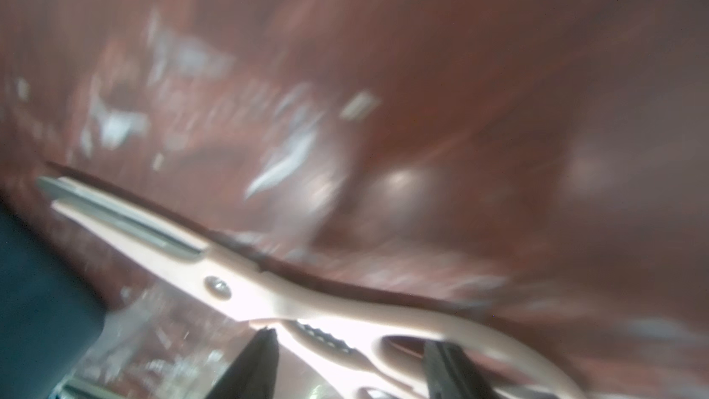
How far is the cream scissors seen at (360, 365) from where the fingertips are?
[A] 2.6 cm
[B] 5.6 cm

[A]

